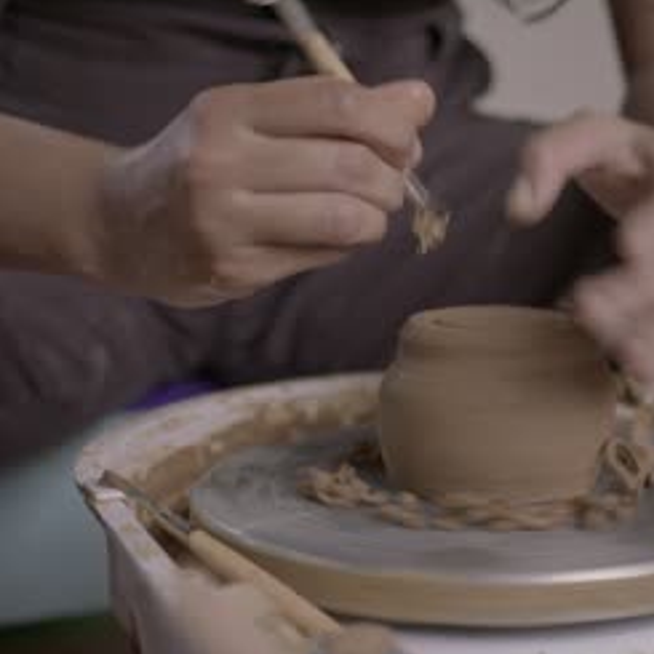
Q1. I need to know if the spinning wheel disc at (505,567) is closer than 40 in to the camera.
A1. Yes.

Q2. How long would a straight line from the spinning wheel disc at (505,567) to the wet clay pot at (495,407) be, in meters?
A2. Best guess: 0.077 m.

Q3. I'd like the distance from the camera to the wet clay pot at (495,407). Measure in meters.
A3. Around 0.870 m.

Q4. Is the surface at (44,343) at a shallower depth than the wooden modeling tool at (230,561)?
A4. No.

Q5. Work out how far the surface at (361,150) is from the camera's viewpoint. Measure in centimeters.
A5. The depth is 83.6 cm.

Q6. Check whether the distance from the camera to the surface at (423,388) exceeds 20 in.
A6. Yes.

